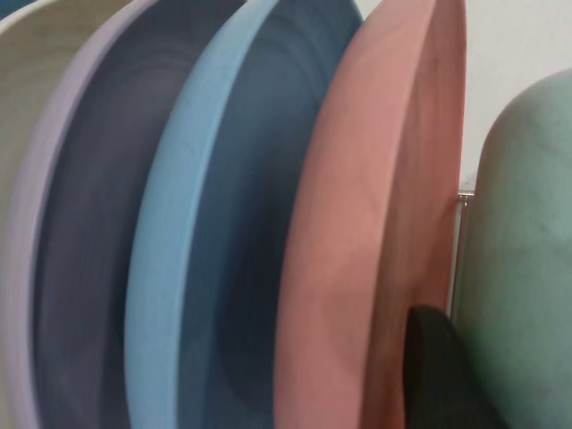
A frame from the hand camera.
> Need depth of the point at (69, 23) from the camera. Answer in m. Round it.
0.19 metres
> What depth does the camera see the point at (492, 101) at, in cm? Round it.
29 centimetres
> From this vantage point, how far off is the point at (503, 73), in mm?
294 millimetres
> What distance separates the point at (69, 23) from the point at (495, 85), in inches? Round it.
8 inches
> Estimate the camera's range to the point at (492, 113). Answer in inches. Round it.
12 inches
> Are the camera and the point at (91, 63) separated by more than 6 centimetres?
Yes
